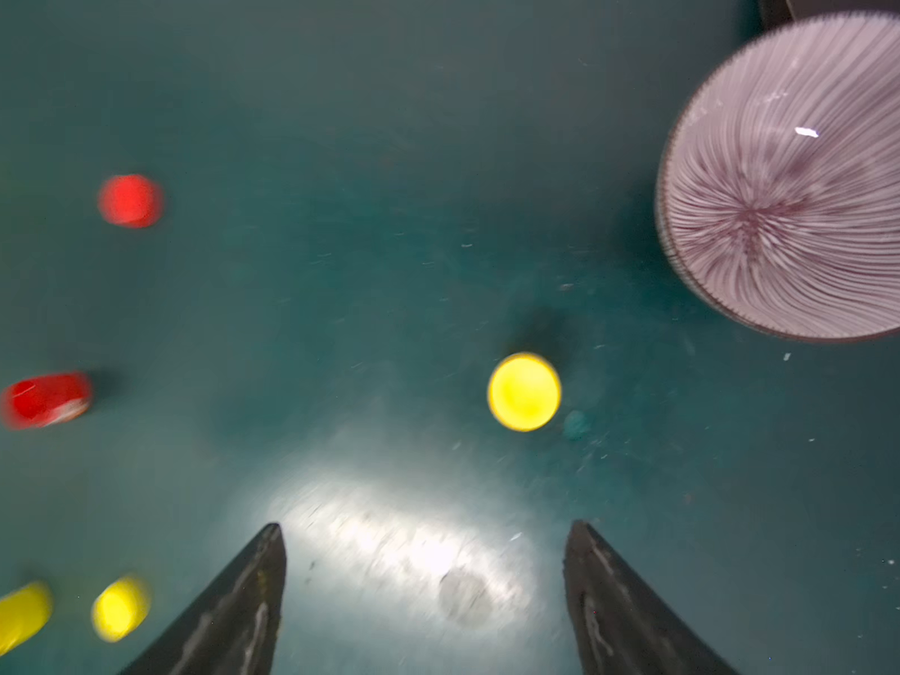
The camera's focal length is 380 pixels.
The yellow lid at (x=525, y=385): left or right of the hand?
I'd say right.

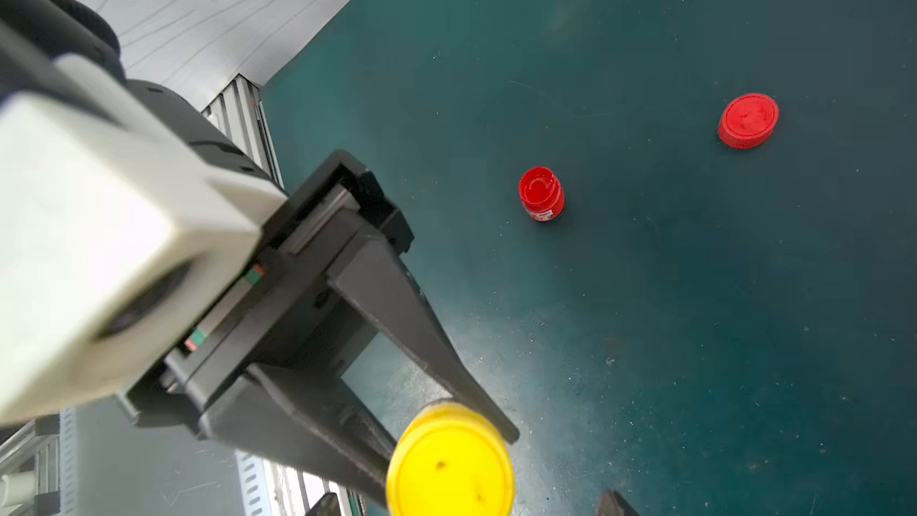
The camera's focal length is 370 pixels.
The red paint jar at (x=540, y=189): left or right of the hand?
I'd say right.

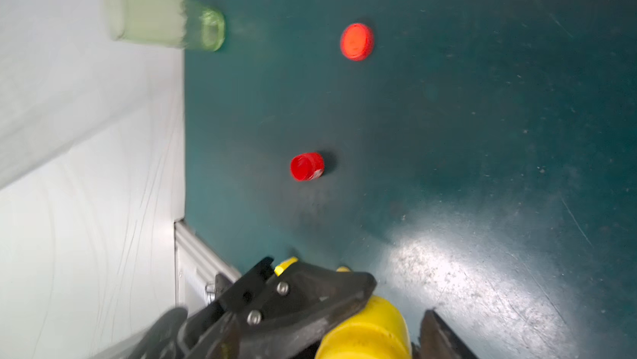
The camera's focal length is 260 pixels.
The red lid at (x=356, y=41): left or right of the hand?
I'd say right.

